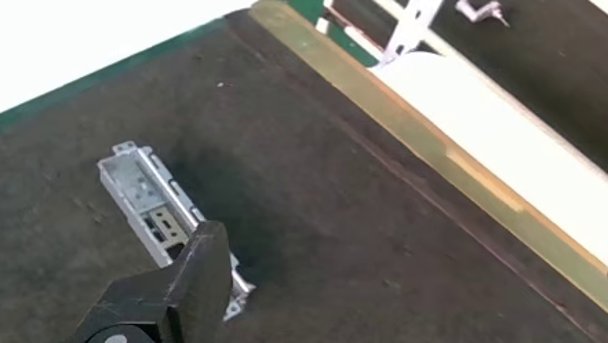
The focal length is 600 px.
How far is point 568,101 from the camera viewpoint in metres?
1.280

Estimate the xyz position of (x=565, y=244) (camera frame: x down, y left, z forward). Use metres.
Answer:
(0.060, -0.216, 0.470)

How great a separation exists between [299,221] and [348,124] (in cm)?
10.3

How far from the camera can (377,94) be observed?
515 millimetres

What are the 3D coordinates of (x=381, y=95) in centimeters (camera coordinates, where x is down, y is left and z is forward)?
(-6.5, -6.7, 51.4)

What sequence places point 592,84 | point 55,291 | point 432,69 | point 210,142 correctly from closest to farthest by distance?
point 55,291 < point 210,142 < point 432,69 < point 592,84

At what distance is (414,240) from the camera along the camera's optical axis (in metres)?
0.445

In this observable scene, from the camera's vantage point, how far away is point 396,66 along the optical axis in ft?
2.001

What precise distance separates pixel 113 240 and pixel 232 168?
0.097m

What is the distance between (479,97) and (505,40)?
0.821 m

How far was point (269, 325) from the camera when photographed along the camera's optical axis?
0.382m

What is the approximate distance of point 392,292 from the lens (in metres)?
0.416

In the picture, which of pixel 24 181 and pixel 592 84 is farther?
pixel 592 84

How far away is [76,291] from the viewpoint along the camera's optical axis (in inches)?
14.40

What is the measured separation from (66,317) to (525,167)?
41.3 cm

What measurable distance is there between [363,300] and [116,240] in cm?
16.4

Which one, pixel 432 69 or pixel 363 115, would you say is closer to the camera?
pixel 363 115

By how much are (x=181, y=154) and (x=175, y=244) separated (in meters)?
0.077

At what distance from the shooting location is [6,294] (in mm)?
356

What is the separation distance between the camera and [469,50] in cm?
128.6

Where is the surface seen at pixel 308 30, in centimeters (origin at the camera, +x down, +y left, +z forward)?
(-12.3, -0.5, 54.1)

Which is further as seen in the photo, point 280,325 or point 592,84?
point 592,84

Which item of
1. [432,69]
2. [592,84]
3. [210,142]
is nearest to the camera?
[210,142]
